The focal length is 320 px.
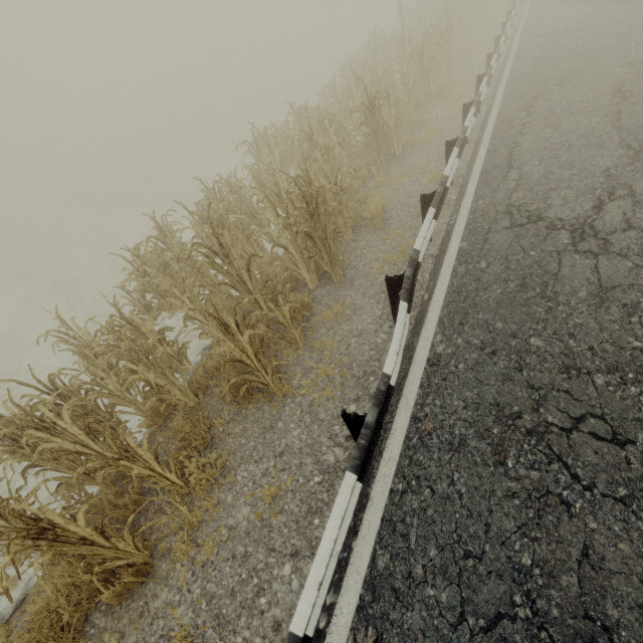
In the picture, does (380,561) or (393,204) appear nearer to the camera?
(380,561)

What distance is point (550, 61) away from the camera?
956 cm

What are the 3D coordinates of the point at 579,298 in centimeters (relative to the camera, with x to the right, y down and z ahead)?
(309, -27, 386)

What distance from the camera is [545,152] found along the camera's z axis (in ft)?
20.7

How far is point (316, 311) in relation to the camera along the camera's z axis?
5484 mm

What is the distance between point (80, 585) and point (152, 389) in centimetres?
215

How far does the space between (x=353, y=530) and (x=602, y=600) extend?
1.84 metres

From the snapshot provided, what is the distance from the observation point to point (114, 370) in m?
5.24

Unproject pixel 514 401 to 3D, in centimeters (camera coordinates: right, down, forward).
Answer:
(199, 82, 330)

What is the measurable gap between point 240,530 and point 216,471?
762mm

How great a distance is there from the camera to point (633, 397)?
298 cm

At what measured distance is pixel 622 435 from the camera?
2.81m

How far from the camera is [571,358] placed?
3.41m

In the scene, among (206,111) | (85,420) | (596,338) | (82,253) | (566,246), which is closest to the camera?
(596,338)

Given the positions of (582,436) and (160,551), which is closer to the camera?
(582,436)

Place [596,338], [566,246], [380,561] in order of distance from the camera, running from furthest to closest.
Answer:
1. [566,246]
2. [596,338]
3. [380,561]

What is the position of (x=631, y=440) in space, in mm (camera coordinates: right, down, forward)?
(2662, 1023, 2762)

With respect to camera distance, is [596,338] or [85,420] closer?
[596,338]

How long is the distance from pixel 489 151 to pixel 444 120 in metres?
3.29

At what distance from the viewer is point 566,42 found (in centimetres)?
1023

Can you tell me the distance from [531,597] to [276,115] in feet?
74.6

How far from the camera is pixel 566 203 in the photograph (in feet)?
16.7
